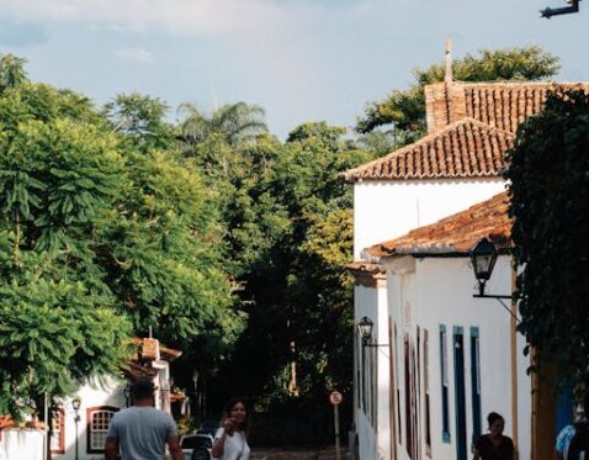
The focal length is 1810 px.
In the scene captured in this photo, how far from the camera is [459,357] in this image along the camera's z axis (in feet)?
87.1

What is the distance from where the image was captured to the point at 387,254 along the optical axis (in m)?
31.5

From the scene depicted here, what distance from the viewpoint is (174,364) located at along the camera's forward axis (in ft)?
228

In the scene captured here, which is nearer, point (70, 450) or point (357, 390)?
point (357, 390)

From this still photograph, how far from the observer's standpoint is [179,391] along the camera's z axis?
69259 mm

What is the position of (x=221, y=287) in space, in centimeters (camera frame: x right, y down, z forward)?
(-220, 174, 5452)

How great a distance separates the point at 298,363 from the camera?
65984 millimetres

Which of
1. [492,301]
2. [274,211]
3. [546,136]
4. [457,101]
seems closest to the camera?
[546,136]

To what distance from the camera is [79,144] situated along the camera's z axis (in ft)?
145

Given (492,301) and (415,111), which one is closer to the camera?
(492,301)

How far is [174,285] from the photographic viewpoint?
4845cm

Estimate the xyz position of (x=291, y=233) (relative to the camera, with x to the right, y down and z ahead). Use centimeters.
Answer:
(-12, 14, 6829)

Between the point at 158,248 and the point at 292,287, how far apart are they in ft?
55.0

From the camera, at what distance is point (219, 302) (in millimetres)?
53709

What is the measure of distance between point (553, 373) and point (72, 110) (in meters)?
31.8

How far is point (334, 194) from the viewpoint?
69.0 m

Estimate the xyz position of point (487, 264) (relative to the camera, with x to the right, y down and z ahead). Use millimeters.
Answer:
(2256, 403, 21426)

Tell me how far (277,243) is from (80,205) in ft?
79.6

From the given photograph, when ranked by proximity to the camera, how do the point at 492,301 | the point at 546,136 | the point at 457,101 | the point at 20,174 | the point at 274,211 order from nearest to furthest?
the point at 546,136 → the point at 492,301 → the point at 20,174 → the point at 457,101 → the point at 274,211

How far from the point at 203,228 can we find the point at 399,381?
19.1 metres

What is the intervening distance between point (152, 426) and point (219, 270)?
43273 millimetres

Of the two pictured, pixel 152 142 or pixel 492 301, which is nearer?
pixel 492 301

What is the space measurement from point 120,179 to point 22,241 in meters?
2.90
